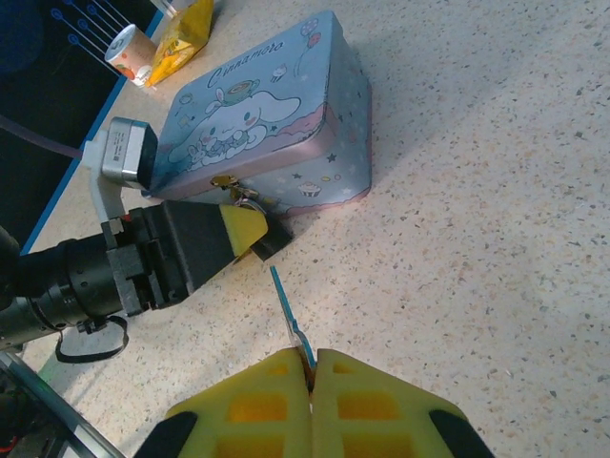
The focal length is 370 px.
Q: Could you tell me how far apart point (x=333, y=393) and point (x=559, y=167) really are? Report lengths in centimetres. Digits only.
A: 21.1
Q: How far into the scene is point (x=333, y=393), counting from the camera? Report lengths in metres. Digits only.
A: 0.070
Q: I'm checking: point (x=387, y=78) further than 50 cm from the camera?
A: no
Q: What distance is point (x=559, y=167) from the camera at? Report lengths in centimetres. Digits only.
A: 21.2
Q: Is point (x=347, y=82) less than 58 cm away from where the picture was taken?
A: yes
